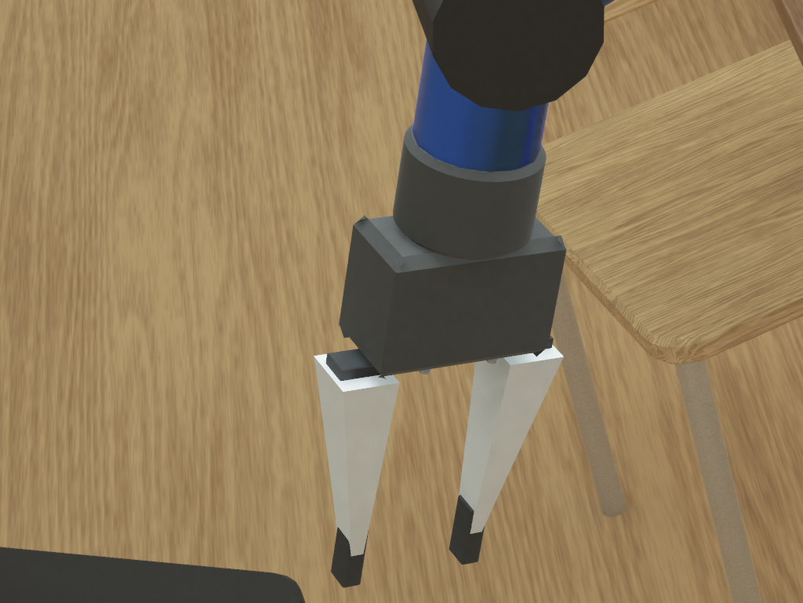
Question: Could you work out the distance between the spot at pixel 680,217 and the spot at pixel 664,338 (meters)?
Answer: 0.20

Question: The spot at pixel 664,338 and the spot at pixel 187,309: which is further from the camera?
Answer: spot at pixel 187,309

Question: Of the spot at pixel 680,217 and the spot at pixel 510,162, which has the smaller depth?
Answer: spot at pixel 510,162

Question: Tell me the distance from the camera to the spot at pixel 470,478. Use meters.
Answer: 1.29

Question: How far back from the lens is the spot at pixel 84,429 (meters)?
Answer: 3.46

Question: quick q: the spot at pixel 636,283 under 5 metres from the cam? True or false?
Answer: true

